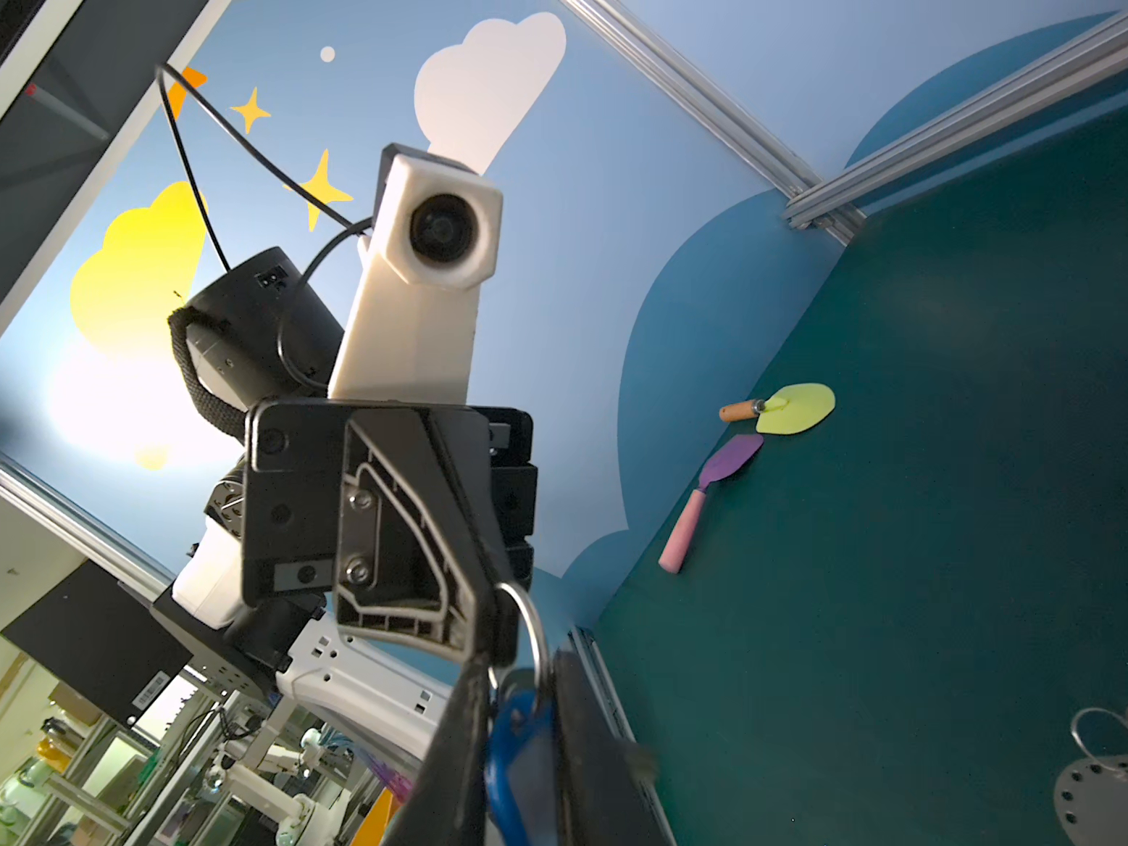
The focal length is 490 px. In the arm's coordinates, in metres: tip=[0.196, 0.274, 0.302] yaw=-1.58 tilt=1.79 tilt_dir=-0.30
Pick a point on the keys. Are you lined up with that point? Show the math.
Keys: at (511, 752)
Spot straight below the gripper: below the image
Error right in the image: about -0.001 m
Error up in the image: about -0.018 m (measured in the arm's xy plane; from this camera angle, the point appears above the landing spot)
Image right, in the arm's axes = (cos(yaw), sin(yaw)) = (cos(-1.58), sin(-1.58)) = (-0.009, -1.000)
Image up, in the arm's axes = (-sin(yaw), cos(yaw)) = (1.000, -0.009)
Move = error right * image right + error up * image up = -0.001 * (-0.009, -1.000) + (-0.018) * (1.000, -0.009) = (-0.018, 0.001) m
Goal = tip + move = (0.196, 0.274) + (-0.018, 0.001) = (0.178, 0.275) m
Length of the move = sqrt((-0.018)^2 + 0.001^2) = 0.018 m
Lined up (within 0.02 m)? 0.018 < 0.02, so yes
